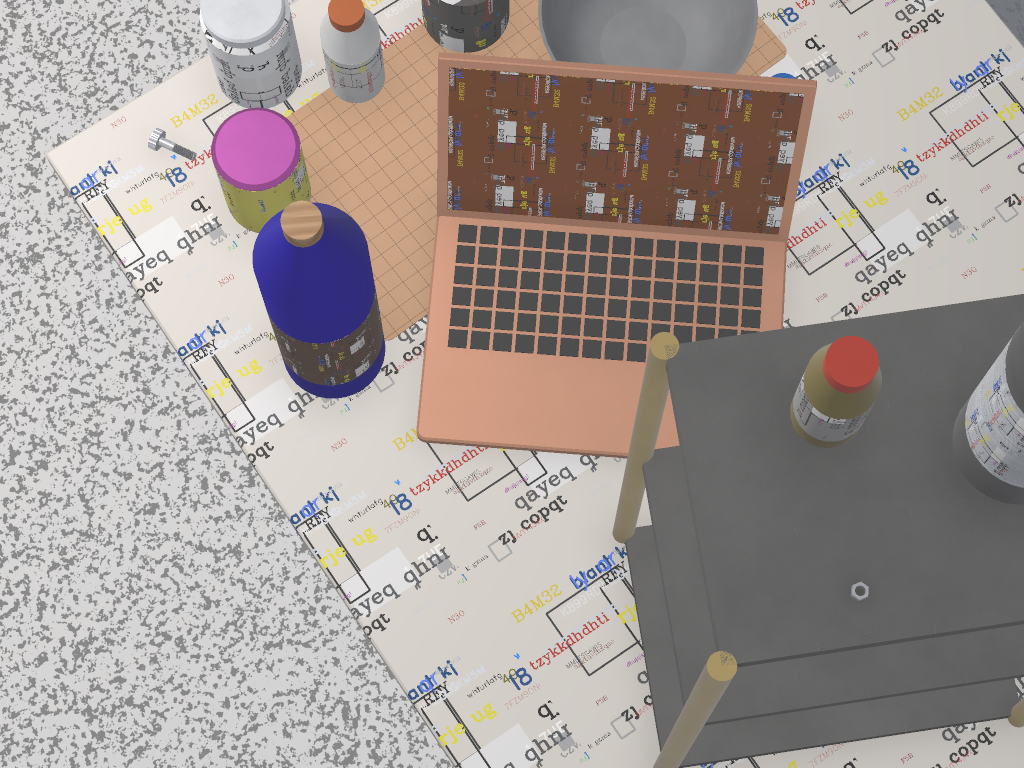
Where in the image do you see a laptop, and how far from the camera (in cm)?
(596, 239), 192.3 cm

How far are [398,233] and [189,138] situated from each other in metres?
0.205

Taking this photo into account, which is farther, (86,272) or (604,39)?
(86,272)

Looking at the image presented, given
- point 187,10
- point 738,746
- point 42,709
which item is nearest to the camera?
point 738,746

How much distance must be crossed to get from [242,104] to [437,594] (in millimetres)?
467

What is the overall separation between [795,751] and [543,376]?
0.374 m

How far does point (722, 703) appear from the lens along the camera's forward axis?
155.7 centimetres

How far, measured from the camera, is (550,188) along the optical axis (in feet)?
6.209

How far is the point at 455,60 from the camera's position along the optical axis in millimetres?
1786

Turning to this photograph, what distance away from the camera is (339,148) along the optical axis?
1.961 m

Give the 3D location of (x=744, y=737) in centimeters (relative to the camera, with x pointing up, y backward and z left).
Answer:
(-28.5, -180.1, -18.7)

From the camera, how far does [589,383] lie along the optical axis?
1888mm

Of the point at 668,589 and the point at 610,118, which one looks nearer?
the point at 668,589

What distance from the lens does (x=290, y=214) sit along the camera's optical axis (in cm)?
161.2

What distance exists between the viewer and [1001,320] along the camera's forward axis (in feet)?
4.497

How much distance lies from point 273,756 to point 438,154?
0.866 m

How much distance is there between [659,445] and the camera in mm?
1872

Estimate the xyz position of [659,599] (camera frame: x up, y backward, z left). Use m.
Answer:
(-0.177, -1.833, -0.121)
